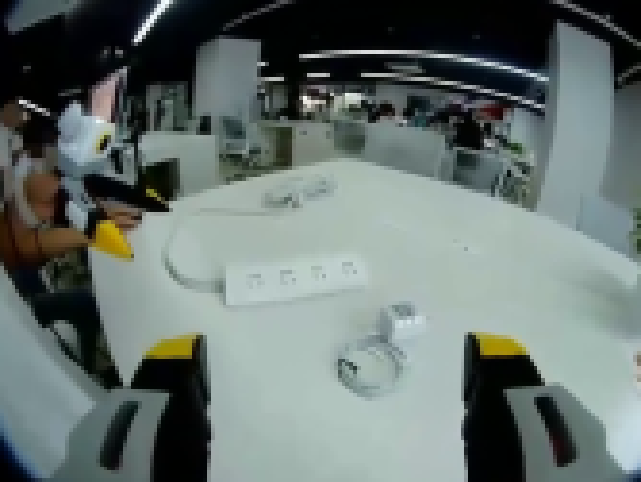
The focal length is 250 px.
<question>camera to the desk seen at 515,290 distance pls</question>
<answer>34.3 centimetres</answer>
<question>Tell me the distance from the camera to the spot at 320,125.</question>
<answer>272.4 centimetres</answer>
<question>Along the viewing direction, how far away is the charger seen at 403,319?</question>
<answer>25.9 centimetres</answer>
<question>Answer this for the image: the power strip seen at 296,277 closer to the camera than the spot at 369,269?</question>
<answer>yes</answer>
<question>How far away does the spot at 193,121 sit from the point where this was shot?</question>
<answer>261.4 centimetres</answer>
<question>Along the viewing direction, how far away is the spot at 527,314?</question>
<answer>28.8 centimetres</answer>
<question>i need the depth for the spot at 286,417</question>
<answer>18.9 centimetres</answer>
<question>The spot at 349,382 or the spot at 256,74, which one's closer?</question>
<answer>the spot at 349,382</answer>
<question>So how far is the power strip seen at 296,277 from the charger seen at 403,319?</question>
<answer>15.1 centimetres</answer>
